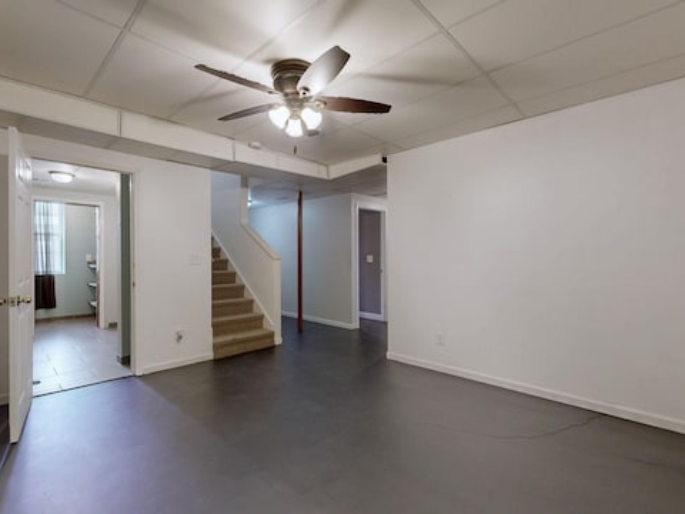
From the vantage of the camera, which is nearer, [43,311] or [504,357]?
[504,357]

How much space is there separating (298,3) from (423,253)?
271cm

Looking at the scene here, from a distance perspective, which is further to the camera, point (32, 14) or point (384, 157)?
point (384, 157)

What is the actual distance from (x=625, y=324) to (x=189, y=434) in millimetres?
3178

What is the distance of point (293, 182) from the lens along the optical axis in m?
5.01

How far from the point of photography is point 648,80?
2.52m

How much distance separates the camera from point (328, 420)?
2628 millimetres

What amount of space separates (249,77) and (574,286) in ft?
9.51

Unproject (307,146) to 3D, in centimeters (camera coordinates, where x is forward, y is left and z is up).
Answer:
(392, 39, 121)

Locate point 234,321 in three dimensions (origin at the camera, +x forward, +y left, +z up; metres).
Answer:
(4.67, 1.42, -0.85)

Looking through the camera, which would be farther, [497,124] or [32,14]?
[497,124]

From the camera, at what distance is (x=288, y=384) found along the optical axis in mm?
3333

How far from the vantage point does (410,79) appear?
2.46m

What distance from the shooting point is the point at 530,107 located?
2943 mm

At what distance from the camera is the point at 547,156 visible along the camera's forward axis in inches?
121

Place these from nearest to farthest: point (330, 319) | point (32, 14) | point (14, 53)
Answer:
1. point (32, 14)
2. point (14, 53)
3. point (330, 319)

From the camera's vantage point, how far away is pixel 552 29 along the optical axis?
195cm

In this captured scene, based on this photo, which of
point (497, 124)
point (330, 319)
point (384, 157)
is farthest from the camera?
point (330, 319)

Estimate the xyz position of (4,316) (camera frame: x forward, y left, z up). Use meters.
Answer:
(2.78, 2.72, -0.48)

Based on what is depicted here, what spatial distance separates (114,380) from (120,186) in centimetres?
211

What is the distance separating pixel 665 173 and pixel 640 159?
0.59 ft

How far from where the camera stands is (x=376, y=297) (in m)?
6.75

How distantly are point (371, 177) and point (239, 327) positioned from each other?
2.66m
